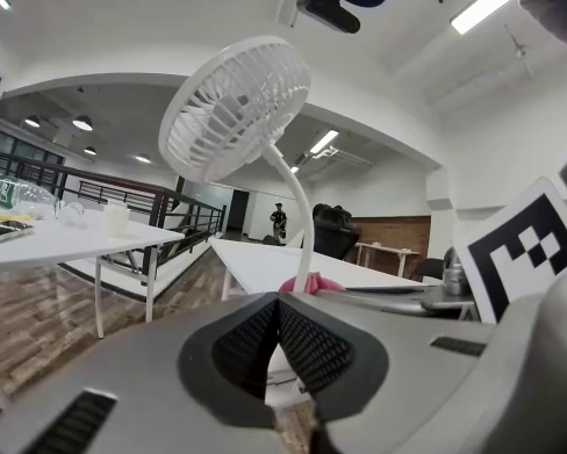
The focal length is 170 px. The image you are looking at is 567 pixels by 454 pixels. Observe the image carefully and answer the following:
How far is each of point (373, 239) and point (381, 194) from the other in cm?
103.6

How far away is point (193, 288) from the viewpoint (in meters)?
1.692

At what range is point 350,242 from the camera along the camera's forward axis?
1292 mm

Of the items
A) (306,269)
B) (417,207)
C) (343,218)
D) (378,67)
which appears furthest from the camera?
(417,207)

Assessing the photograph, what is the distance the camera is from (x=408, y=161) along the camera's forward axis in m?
2.918

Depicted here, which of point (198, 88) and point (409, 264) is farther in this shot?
point (409, 264)

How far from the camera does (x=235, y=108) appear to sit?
0.273 ft

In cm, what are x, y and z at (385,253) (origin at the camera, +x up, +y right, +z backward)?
(-58.4, 207.4, -334.9)

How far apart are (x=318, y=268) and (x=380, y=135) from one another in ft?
6.321

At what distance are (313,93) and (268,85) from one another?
6.250ft

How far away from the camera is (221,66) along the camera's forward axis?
67 millimetres

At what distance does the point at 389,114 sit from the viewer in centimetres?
170.8

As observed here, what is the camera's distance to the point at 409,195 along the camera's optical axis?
9.529ft

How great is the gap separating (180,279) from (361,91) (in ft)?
10.080

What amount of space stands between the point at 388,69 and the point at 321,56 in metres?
1.100

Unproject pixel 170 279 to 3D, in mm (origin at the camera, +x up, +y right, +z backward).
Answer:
(-563, -1138, -1568)

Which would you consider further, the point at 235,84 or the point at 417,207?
the point at 417,207

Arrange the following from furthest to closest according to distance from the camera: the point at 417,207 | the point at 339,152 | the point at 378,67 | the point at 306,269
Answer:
the point at 339,152 > the point at 417,207 > the point at 378,67 > the point at 306,269

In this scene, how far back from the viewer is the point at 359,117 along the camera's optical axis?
62.92 inches

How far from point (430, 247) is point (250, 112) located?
10.438 feet

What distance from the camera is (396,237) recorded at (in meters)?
3.187

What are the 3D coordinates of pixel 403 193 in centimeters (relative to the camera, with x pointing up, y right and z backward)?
(60.2, 236.8, -303.6)
